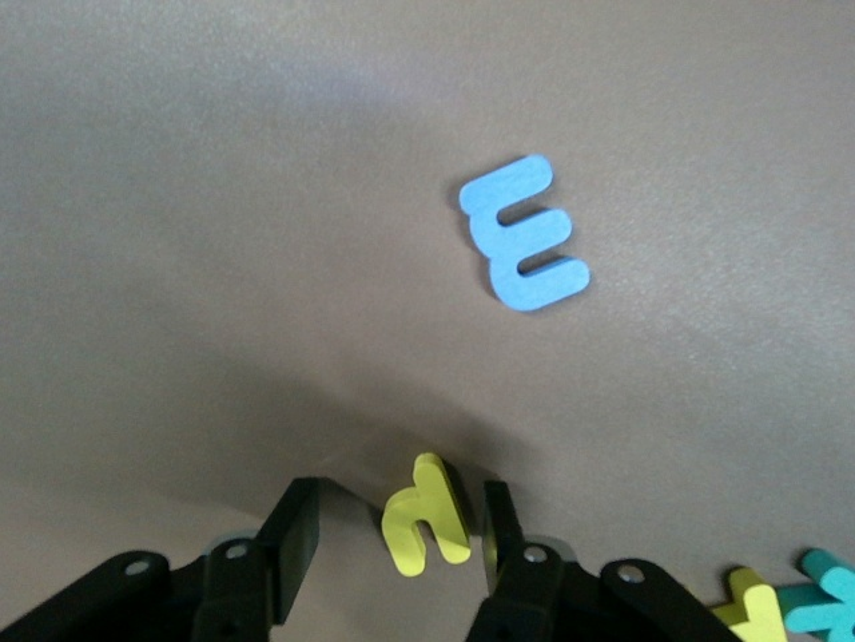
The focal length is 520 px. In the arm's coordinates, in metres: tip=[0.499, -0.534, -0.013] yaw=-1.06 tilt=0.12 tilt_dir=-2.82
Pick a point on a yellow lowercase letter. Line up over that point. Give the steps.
Yellow lowercase letter: pixel (428, 515)
Where the gripper would land: (399, 522)
Error right in the picture ~ 0.010 m
Error up in the picture ~ 0.010 m
Picture right, in the arm's axes = (cos(yaw), sin(yaw)) = (cos(-1.06), sin(-1.06)) = (0.489, -0.872)
Picture up, in the arm's axes = (-sin(yaw), cos(yaw)) = (0.872, 0.489)
Move = error right * picture right + error up * picture up = 0.010 * (0.489, -0.872) + 0.010 * (0.872, 0.489) = (0.014, -0.004) m
New position = tip + move = (0.499, -0.534) + (0.014, -0.004) = (0.513, -0.538) m
Distance to move = sqrt(0.014**2 + (-0.004)**2) = 0.015 m
Lined up before moving (within 0.02 m)? 0.015 < 0.02, so yes
